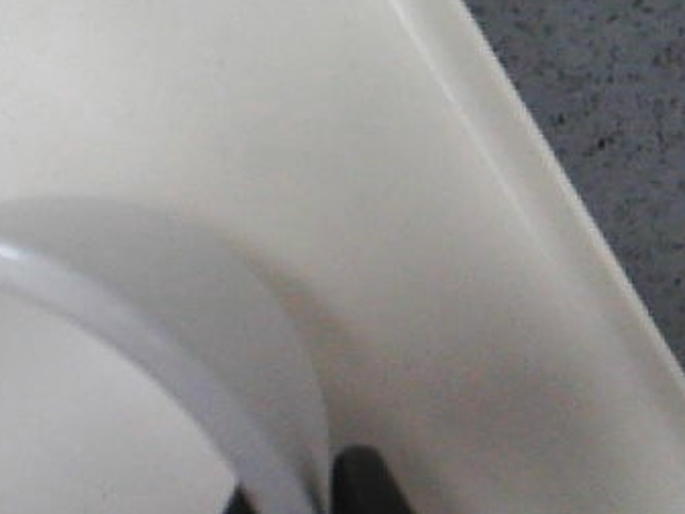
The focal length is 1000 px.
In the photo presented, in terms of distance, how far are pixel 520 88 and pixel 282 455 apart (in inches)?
6.31

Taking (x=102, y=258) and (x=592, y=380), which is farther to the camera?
(x=592, y=380)

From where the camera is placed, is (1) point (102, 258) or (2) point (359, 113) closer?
(1) point (102, 258)

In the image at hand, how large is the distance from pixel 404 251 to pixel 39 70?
0.288 feet

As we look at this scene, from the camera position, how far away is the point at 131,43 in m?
0.21

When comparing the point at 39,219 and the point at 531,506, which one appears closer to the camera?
the point at 39,219

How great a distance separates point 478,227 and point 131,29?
0.290 ft

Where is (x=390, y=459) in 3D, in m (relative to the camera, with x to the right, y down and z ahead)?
(0.011, 0.045, 0.226)

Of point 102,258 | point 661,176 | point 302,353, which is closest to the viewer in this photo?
point 102,258

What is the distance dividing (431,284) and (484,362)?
0.02 m

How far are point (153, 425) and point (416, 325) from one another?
2.97 inches

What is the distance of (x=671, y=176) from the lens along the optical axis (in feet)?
0.80

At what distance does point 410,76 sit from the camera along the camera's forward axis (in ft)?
0.74

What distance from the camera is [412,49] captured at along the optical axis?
227 millimetres

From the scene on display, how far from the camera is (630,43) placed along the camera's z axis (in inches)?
9.56

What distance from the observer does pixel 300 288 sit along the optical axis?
0.22 meters

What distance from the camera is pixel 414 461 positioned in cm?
22.7

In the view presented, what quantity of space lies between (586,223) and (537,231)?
0.01 meters

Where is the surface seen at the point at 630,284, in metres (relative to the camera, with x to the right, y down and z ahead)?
(0.068, 0.007, 0.242)

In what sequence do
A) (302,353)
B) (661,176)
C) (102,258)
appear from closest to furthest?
1. (102,258)
2. (302,353)
3. (661,176)

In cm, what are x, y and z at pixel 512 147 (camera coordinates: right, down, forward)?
(3.8, -2.4, 22.7)

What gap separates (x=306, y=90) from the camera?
0.725 feet

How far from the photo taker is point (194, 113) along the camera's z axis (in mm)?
215
